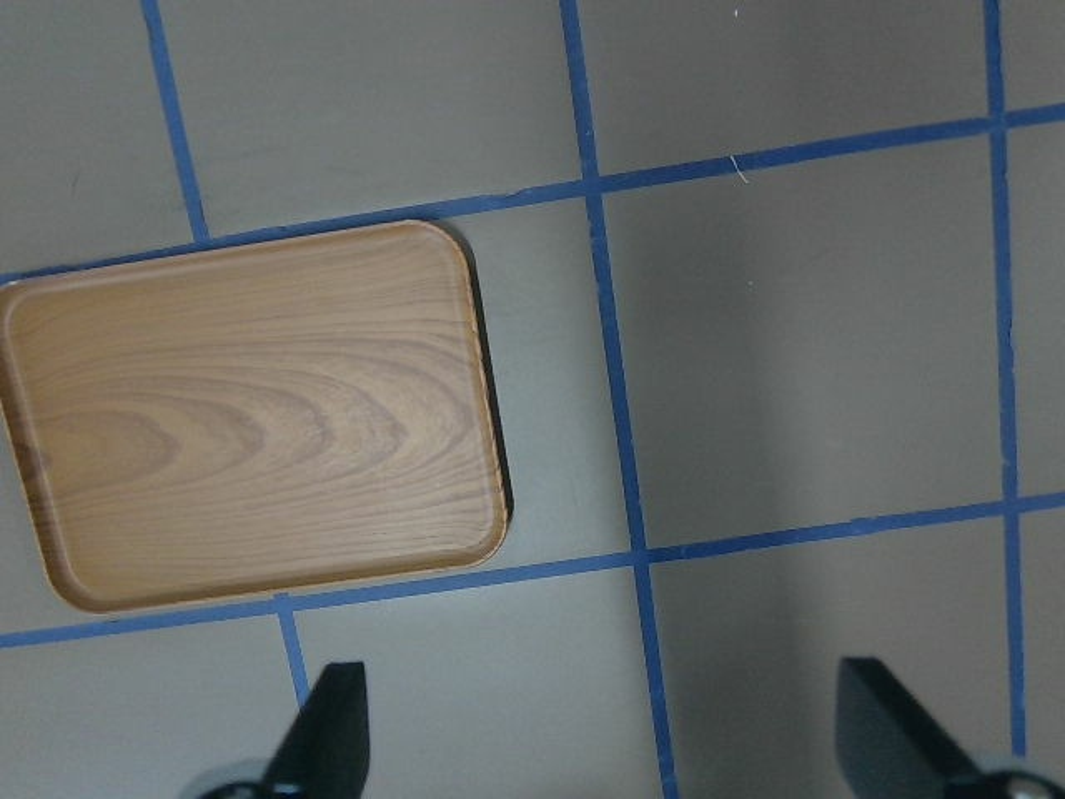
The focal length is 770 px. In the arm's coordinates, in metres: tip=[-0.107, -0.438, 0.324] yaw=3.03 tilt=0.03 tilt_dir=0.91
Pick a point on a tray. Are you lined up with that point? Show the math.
Tray: at (260, 416)
Where the gripper would land: (569, 417)
Gap right in the image ≈ -0.198 m
Gap up in the image ≈ 0.006 m
Image right, in the arm's axes = (cos(yaw), sin(yaw)) = (cos(3.03), sin(3.03)) = (-0.994, 0.111)
Image up, in the arm's axes = (-sin(yaw), cos(yaw)) = (-0.111, -0.994)
Move = gap right × image right + gap up × image up = -0.198 × (-0.994, 0.111) + 0.006 × (-0.111, -0.994) = (0.196, -0.028) m
New position = tip + move = (-0.107, -0.438) + (0.196, -0.028) = (0.089, -0.466) m
Distance to move = √(0.196² + (-0.028)²) = 0.198 m
Lined up (within 0.02 m)? 0.198 ≥ 0.02, so no
